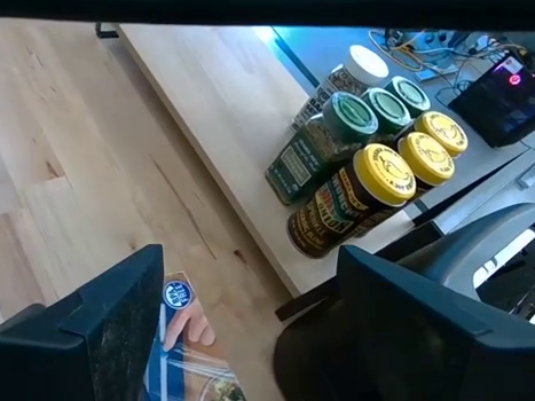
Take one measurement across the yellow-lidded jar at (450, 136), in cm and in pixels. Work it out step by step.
Physical span ≈ 4.9 cm
Edges: (421, 116), (466, 148)
Span in the image = √((466 - 421)² + (148 - 116)²) = 55 px
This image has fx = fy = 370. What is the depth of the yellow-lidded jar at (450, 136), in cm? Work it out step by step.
Distance = focal length · physical span / span in the image = 370 · 4.9 / 55 = 33.0 cm
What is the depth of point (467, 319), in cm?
6.3
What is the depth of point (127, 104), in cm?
41.9
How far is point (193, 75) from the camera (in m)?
0.42
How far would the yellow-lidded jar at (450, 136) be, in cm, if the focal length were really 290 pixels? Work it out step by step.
Distance = focal length · physical span / span in the image = 290 · 4.9 / 55 = 25.8 cm
